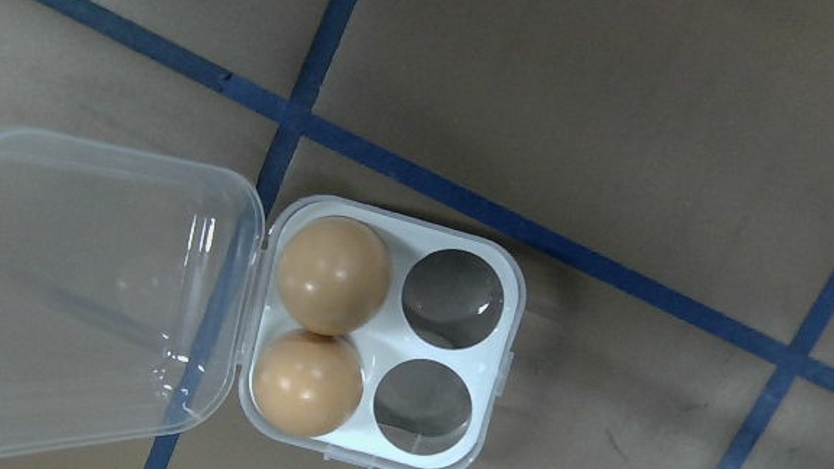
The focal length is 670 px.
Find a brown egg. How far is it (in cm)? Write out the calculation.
Pixel: (332, 272)
Opposite edges: (292, 315), (374, 234)
Apparent size = sqrt((374 - 292)^2 + (315 - 234)^2) = 115 px
Actual size: about 4.2 cm
Depth = focal length * actual size / apparent size = 670 * 4.2 / 115 = 24.5 cm
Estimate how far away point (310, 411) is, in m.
0.244
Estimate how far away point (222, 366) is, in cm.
27.6
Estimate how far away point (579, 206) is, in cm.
28.3
